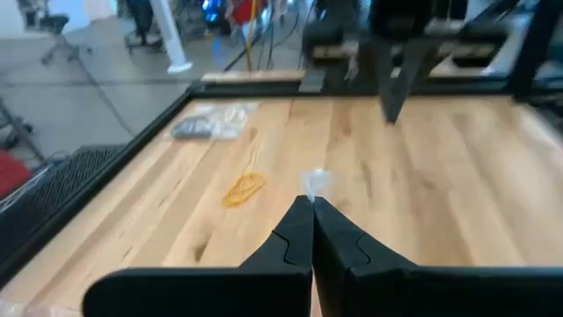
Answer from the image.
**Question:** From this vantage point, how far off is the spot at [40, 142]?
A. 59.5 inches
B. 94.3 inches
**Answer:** B

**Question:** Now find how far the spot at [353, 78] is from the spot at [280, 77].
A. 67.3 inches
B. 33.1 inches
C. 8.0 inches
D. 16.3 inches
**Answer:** C

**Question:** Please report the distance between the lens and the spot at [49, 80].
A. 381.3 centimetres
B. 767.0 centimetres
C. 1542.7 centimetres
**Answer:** A

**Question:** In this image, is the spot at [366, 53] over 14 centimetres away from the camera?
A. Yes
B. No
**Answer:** A

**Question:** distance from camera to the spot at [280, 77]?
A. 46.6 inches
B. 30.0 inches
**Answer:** B

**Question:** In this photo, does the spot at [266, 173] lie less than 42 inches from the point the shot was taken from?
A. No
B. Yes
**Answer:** B

